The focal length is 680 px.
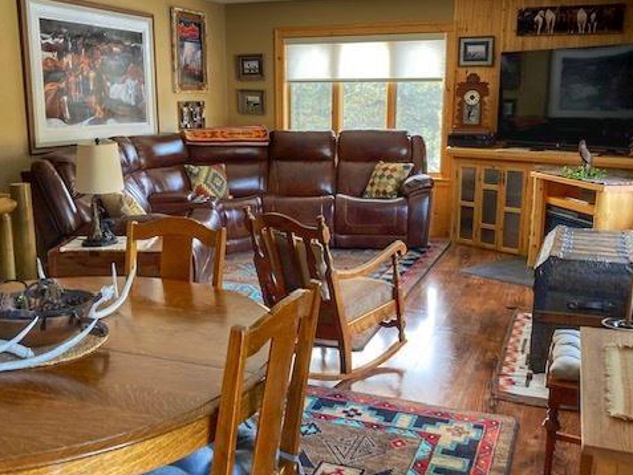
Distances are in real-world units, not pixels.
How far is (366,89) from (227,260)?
2547 millimetres

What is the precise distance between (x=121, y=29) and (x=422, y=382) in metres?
4.34

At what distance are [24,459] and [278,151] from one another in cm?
581

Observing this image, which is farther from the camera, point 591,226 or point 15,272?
point 591,226

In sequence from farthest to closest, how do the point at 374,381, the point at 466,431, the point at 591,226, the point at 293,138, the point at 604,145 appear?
the point at 293,138 → the point at 604,145 → the point at 591,226 → the point at 374,381 → the point at 466,431

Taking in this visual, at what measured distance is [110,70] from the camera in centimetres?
593

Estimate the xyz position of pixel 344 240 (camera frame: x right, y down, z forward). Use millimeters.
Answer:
(256, 31, 6279)

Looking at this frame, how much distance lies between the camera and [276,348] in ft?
4.79

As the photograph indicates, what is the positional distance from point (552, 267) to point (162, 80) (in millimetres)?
4639

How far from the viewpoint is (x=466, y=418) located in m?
2.91

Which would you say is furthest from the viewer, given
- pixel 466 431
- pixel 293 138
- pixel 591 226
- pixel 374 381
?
pixel 293 138

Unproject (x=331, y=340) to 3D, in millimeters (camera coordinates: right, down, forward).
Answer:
(71, 500, 3314)

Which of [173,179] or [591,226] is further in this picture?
[173,179]

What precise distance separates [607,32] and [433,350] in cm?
392

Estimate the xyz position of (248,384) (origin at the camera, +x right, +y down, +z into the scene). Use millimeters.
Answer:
(-151, 327, 1520)

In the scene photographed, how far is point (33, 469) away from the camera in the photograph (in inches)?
47.4

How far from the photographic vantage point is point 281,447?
175cm

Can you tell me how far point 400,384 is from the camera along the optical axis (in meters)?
3.30

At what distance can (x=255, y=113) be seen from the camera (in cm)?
765

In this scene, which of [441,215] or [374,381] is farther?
[441,215]

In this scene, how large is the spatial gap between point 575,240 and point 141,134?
424 centimetres

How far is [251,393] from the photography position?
1.53 meters

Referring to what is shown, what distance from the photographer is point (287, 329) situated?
147 cm
